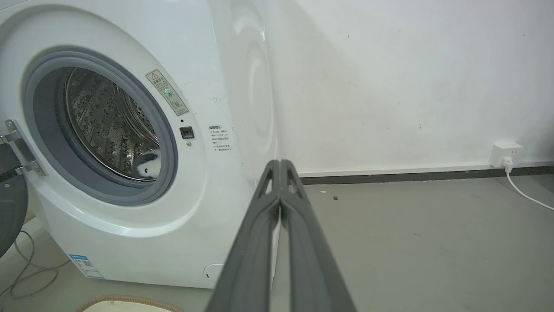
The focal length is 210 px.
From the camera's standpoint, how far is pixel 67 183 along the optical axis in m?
0.493

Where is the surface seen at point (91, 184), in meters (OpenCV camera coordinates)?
(-0.437, 0.074, 0.498)

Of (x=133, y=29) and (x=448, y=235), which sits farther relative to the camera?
(x=448, y=235)

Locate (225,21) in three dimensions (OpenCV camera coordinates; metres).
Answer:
(-0.076, -0.208, 0.330)

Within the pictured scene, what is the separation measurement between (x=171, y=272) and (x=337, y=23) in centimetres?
90.6

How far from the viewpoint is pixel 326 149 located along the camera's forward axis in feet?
2.962

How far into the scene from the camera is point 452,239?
643 mm

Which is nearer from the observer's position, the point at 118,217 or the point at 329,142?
the point at 118,217

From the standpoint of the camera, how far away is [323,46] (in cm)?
73.1

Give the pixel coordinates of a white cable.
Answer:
(508, 170)

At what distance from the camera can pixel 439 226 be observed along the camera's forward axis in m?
0.694

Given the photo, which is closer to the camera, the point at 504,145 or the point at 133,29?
the point at 133,29

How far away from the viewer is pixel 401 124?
0.817 meters

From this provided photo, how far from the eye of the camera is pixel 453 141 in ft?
2.705

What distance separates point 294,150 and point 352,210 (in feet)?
1.099

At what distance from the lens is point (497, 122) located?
0.770 meters

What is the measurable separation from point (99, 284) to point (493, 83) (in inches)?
59.18

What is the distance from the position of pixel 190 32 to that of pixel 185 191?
0.999 ft
